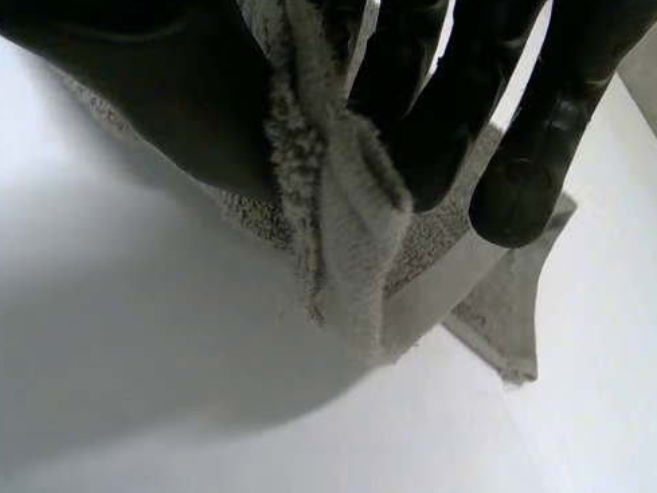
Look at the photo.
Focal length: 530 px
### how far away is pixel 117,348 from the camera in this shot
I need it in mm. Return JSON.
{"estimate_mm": 159}

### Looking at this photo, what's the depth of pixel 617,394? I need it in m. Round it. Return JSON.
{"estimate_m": 0.32}

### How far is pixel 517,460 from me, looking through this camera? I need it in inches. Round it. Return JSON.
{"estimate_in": 9}

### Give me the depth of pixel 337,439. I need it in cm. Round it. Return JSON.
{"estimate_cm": 19}

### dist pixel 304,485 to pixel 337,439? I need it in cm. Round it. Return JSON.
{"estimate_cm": 2}

